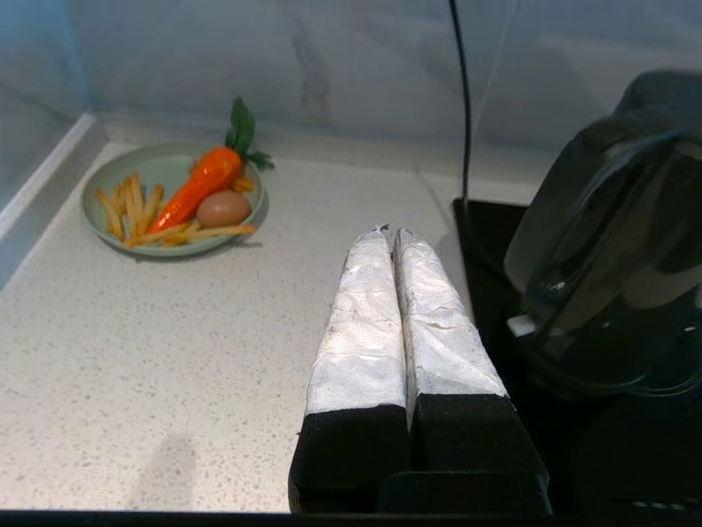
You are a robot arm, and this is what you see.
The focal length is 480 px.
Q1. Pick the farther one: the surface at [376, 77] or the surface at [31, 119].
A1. The surface at [376, 77], I'd say.

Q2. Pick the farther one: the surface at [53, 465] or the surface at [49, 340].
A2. The surface at [49, 340], I'd say.

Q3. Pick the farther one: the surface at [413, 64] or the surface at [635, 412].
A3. The surface at [413, 64], I'd say.

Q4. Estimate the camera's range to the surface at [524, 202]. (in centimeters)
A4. That's 63.8 cm.

